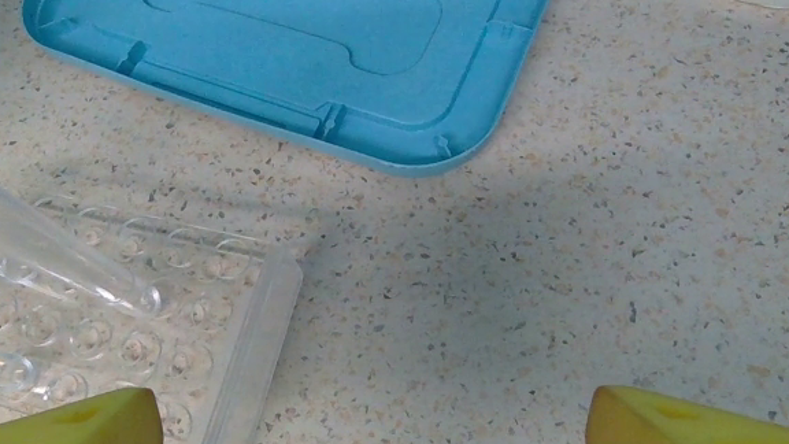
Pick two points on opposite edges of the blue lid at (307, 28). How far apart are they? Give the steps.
Actual size ≈ 24.8 cm
Edge pixels: (26, 28), (534, 28)
Apparent size = 534 − 26 = 508 px
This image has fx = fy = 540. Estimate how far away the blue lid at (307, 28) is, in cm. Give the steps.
Depth = focal length × actual size / apparent size = 540 × 24.8 / 508 = 26.4 cm
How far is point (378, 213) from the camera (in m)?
0.224
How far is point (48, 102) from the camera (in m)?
0.261
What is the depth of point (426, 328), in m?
0.204
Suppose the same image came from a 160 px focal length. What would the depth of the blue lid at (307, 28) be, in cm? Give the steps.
Depth = focal length × actual size / apparent size = 160 × 24.8 / 508 = 7.8 cm
